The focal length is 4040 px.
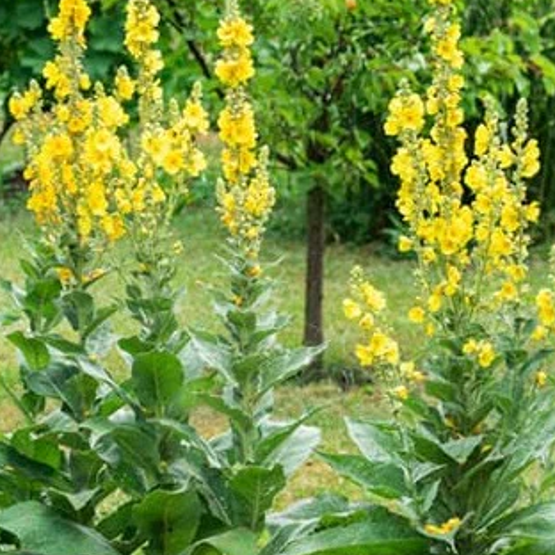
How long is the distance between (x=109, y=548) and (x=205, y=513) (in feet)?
0.61

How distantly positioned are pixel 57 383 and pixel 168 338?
0.22 meters

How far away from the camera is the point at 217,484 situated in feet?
23.3

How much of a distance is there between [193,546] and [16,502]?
1.57 feet

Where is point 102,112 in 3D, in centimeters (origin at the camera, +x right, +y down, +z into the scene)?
(-31, -29, 723)

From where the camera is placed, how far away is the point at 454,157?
710 centimetres

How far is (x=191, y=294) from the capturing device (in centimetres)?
1526

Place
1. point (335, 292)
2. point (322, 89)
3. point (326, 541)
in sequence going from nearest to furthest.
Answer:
1. point (326, 541)
2. point (322, 89)
3. point (335, 292)

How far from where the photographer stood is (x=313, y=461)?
37.8 ft

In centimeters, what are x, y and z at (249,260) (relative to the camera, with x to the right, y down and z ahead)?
(-5, -3, 698)

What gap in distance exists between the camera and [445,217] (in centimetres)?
706

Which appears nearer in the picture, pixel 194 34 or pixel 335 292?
pixel 194 34

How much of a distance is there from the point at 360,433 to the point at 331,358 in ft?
20.4

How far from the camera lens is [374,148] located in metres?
16.3

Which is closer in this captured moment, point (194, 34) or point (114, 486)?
point (114, 486)

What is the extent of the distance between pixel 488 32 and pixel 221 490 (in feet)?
29.8

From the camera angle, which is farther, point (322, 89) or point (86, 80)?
point (322, 89)

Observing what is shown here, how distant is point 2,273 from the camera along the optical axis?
15.5m

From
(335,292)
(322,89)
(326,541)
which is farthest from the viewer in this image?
(335,292)

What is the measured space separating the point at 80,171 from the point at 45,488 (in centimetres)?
57

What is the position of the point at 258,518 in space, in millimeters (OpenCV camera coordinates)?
(-32, 417, 7004)

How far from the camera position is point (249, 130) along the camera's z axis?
6.98 meters

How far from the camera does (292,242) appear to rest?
16.8 meters
